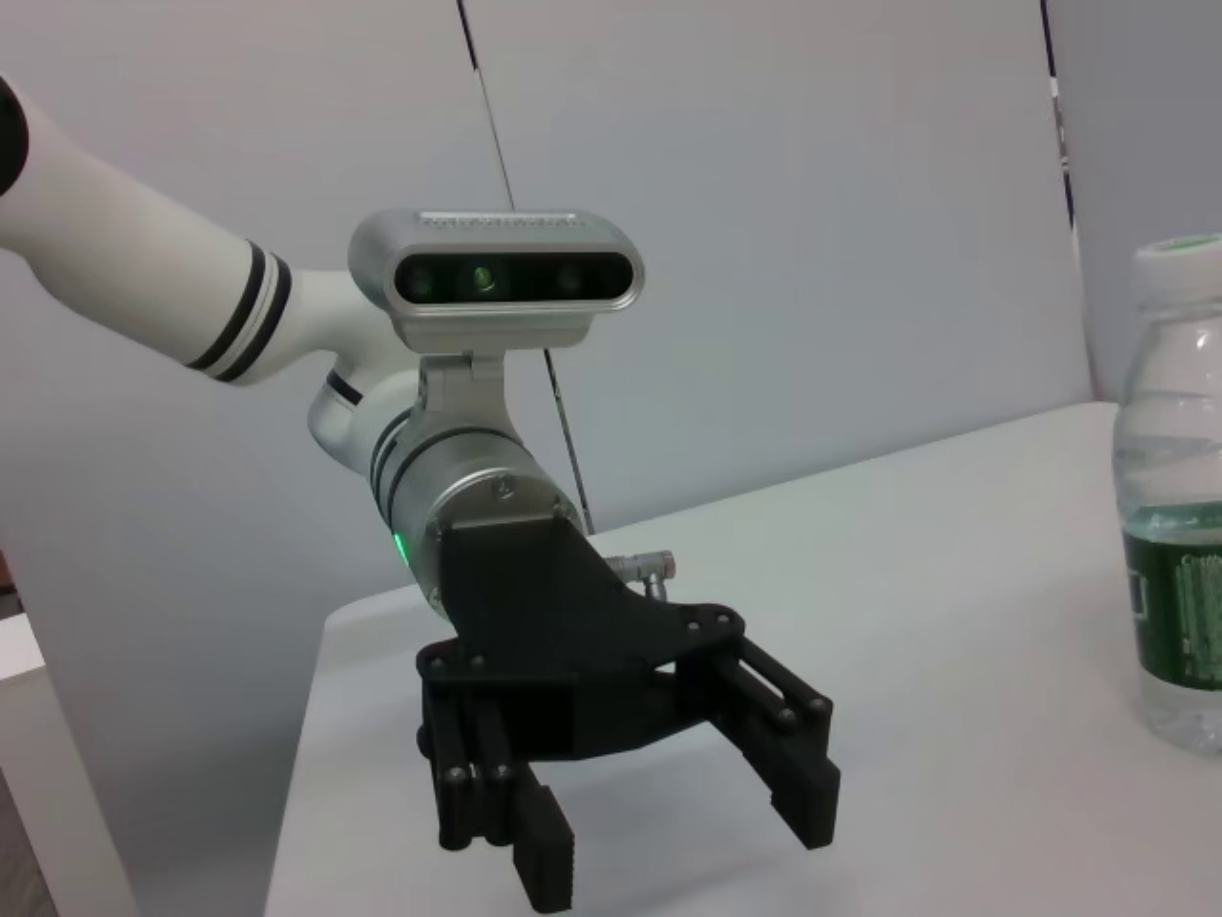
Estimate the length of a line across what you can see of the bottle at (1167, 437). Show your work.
True span ≈ 17.6 cm
Edge pixels: (1167, 241), (1167, 738)
Span in the image = 738 - 241 = 497 px
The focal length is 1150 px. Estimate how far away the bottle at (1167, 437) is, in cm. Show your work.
Depth = focal length × true span / span in the image = 1150 × 17.6 / 497 = 40.7 cm
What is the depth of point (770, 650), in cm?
57.9
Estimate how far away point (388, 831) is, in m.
0.489
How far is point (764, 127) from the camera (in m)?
0.813
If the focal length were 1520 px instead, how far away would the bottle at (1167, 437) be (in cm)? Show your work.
Depth = focal length × true span / span in the image = 1520 × 17.6 / 497 = 53.8 cm
